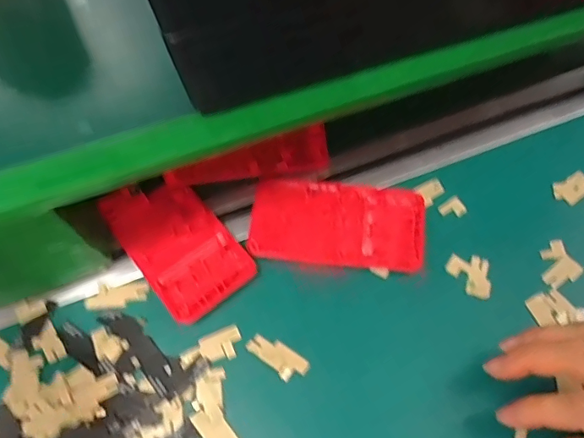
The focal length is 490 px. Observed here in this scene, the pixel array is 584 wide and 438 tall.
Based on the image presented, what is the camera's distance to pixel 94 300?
0.345 meters

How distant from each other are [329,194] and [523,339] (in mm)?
163

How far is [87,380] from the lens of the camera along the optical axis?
32.0 cm

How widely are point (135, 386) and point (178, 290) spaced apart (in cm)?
6.5

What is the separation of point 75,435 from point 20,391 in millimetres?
49

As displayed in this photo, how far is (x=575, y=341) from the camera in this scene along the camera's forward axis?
0.238 metres

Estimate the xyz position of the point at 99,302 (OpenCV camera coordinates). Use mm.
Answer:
(-129, 57, 344)

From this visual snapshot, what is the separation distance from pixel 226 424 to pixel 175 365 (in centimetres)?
5.0

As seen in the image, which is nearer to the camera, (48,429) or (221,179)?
(48,429)

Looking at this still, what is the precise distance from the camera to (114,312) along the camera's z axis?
0.340 metres

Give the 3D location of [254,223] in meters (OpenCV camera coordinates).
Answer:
(-0.026, 0.004, 0.354)

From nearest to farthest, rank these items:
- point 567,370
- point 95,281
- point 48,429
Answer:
point 567,370, point 48,429, point 95,281

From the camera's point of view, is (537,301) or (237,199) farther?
(237,199)

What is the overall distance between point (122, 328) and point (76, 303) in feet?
0.126

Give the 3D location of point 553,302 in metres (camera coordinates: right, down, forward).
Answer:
(0.179, 0.057, 0.317)

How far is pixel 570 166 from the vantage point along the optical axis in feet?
1.189

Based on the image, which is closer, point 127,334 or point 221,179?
point 127,334

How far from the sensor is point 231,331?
0.327m

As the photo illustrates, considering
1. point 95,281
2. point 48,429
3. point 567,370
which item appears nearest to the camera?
point 567,370

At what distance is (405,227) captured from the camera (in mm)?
339

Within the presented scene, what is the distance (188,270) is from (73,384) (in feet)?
0.323

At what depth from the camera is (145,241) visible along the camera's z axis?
34.9 centimetres

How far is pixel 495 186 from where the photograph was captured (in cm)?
37.9
